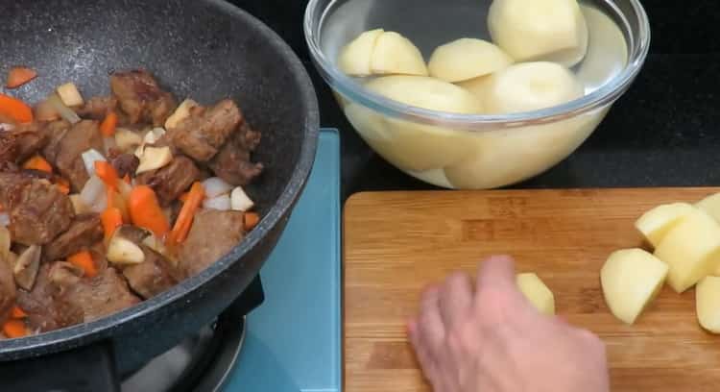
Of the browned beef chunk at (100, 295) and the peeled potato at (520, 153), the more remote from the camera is the peeled potato.
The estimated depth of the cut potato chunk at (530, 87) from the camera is 742 millimeters.
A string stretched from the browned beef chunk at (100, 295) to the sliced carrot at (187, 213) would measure 92 millimeters.
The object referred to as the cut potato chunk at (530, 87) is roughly 60 millimeters long.
